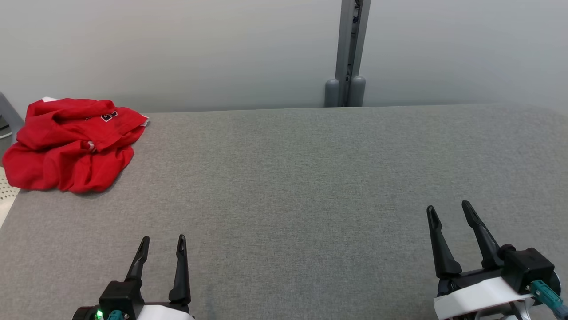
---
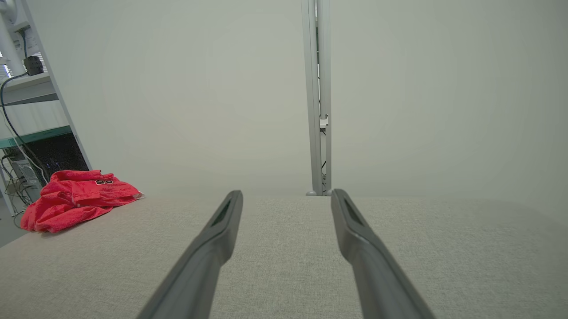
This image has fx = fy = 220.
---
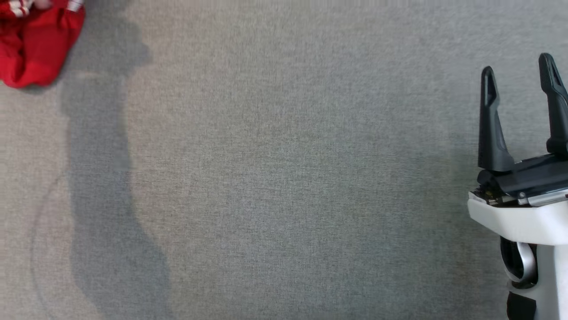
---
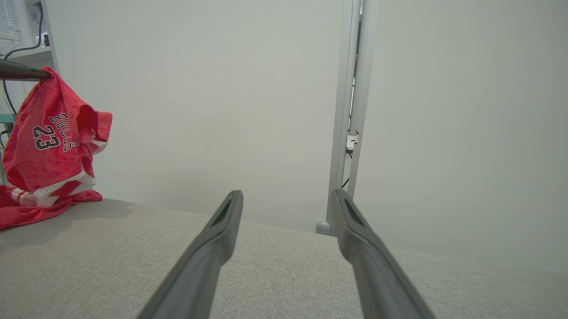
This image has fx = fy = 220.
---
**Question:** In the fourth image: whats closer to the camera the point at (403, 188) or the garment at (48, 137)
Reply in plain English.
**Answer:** Of the garment at (48, 137) and the point at (403, 188), the one nearer the lens is the garment at (48, 137).

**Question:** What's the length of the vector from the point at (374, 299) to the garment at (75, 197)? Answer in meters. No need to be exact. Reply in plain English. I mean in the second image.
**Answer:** The garment at (75, 197) lies at a distance from the point at (374, 299) of about 0.63 meters.

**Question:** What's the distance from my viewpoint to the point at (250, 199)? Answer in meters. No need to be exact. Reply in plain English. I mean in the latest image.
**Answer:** In camera coordinates, the point at (250, 199) has a depth of 0.66 meters.

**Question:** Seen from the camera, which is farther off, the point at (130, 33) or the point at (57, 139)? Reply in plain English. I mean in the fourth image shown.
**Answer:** Of the point at (130, 33) and the point at (57, 139), the one with the larger depth is the point at (130, 33).

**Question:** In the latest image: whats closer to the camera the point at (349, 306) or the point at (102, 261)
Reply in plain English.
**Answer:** Of the point at (349, 306) and the point at (102, 261), the shallower in depth is the point at (349, 306).

